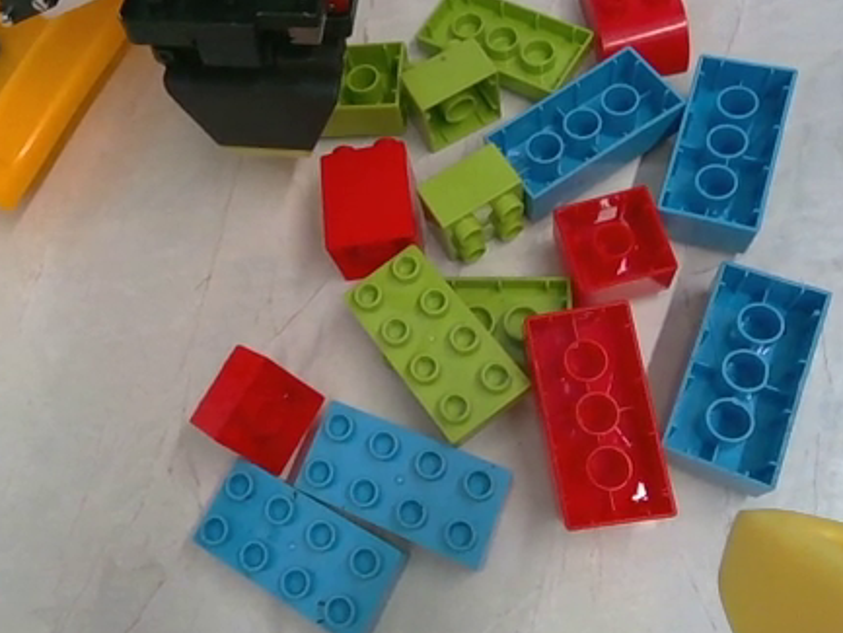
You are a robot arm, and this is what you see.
> If the lime green brick @ 458,372 and the blue brick @ 731,421 were packed into a tray keeping their left-to-right order from the photo, which end would the blue brick @ 731,421 go in, right or left? Return JSON.
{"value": "right"}
> If you cropped inward from the right edge of this photo, which would be cut off first, the red lego @ 606,454 or the lime green brick @ 458,372? Return JSON.
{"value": "the red lego"}
